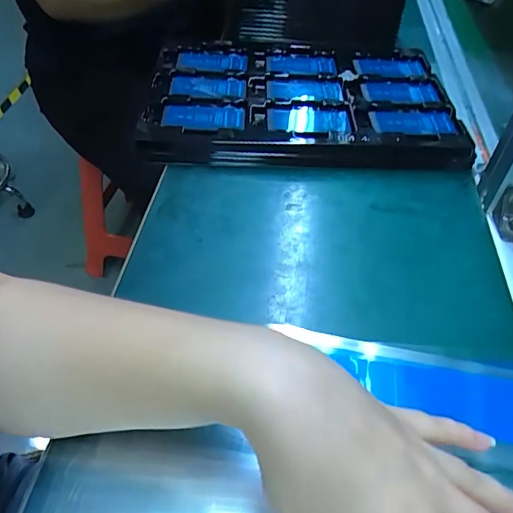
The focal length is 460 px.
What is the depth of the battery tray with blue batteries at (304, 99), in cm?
51.8
